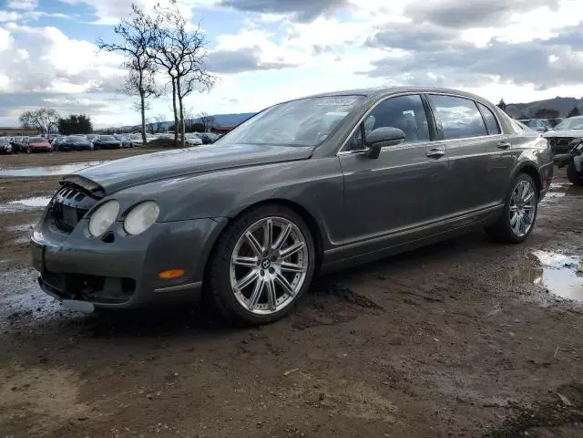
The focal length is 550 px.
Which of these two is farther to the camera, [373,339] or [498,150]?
[498,150]

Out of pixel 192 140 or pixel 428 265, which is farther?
pixel 192 140

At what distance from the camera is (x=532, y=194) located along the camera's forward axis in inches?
234

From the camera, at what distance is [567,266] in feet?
16.4

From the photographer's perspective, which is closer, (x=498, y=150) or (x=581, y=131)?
(x=498, y=150)

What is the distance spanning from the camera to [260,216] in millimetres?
3488

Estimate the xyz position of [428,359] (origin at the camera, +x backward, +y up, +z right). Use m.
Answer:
(-3.08, -0.79, 0.77)

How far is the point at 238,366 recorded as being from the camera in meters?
3.00

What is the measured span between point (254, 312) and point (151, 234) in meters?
0.85

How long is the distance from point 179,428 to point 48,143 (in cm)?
4671

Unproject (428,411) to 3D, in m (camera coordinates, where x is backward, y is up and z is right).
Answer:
(-2.53, -0.89, 0.64)

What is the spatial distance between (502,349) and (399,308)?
0.85 meters

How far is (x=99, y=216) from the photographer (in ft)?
10.7

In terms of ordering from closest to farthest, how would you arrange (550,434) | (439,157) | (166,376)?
(550,434) → (166,376) → (439,157)

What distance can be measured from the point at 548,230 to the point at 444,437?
4.96m

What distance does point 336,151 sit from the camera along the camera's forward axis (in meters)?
4.01

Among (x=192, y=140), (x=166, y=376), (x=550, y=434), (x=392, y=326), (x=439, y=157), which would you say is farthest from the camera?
(x=192, y=140)

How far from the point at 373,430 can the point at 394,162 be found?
7.90 ft

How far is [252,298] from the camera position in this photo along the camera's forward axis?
3.49 meters

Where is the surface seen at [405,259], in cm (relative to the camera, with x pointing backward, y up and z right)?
(-522, -39, 109)

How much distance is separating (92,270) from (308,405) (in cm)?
148

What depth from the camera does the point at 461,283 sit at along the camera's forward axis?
14.8ft

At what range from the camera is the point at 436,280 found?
4578 mm
